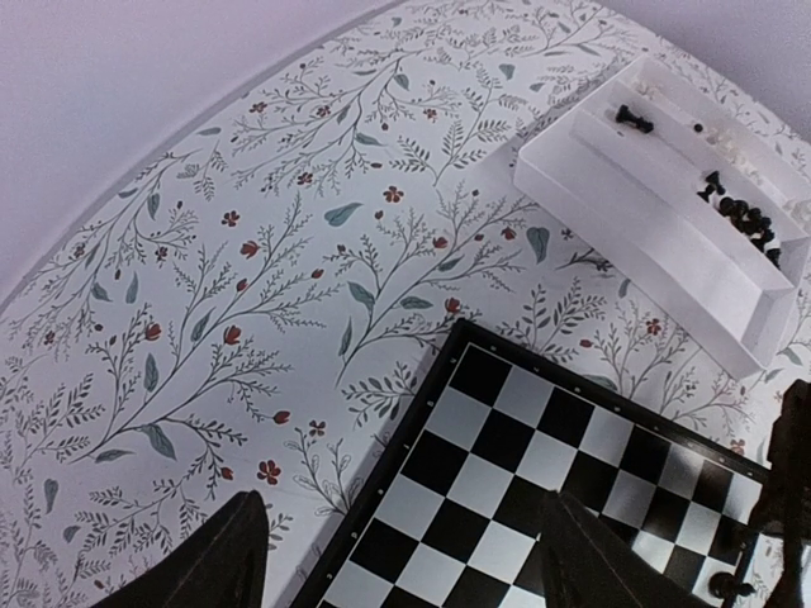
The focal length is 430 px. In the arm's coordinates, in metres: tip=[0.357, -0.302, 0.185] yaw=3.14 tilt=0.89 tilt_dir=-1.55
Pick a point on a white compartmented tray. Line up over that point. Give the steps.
White compartmented tray: pixel (621, 184)
Spot straight below the gripper: (410, 499)
Gap right in the image: about 0.195 m
Gap up in the image: about 0.249 m
Image right, in the arm's axes = (cos(yaw), sin(yaw)) = (cos(3.14), sin(3.14)) = (-1.000, 0.002)
Image up, in the arm's axes = (-sin(yaw), cos(yaw)) = (-0.002, -1.000)
Move = gap right * image right + gap up * image up = 0.195 * (-1.000, 0.002) + 0.249 * (-0.002, -1.000) = (-0.195, -0.249) m
New position = tip + move = (0.357, -0.302) + (-0.195, -0.249) = (0.162, -0.551) m
Distance to move = sqrt((-0.195)^2 + (-0.249)^2) = 0.316 m
Lined up already (within 0.02 m)? 0.316 >= 0.02, so no
